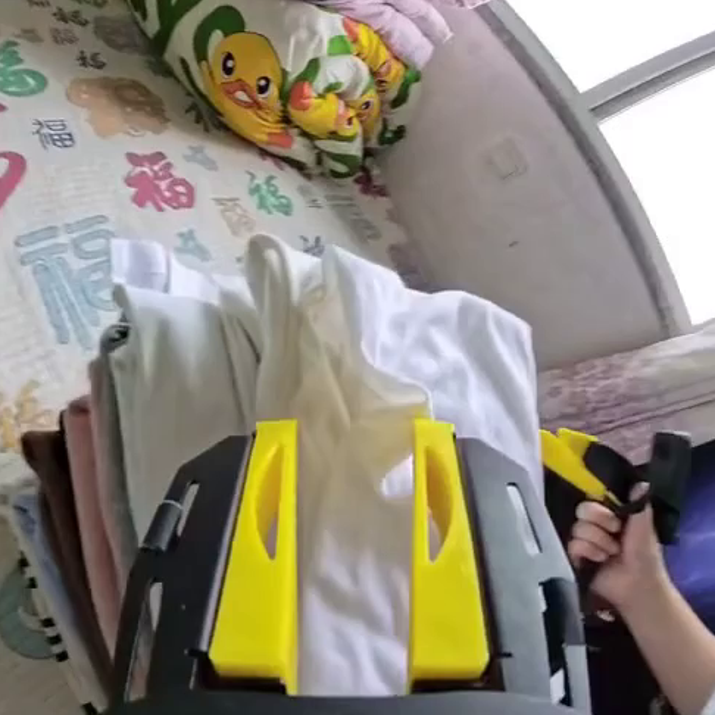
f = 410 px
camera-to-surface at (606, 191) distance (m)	0.88
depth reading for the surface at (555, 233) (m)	0.91
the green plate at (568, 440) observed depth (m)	No green plate visible
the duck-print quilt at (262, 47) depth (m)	0.53
